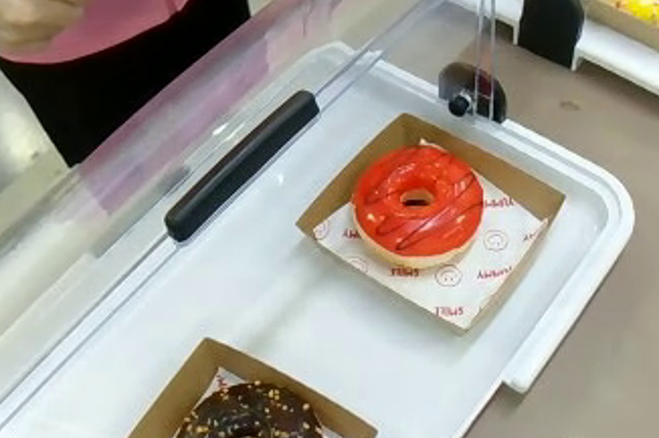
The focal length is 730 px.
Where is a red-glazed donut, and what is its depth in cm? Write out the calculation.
Pixel: (419, 200)
Edge pixels: (355, 213), (482, 199)
Apparent span = sqrt((482 - 355)^2 + (213 - 199)^2) = 128 px
Actual span ≈ 8.8 cm
Distance = focal length * actual span / apparent span = 730 * 8.8 / 128 = 50.2 cm
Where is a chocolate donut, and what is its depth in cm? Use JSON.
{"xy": [263, 414], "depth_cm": 42.2}
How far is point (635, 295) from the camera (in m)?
0.486
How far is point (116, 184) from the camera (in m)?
0.352
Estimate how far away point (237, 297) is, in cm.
50.7
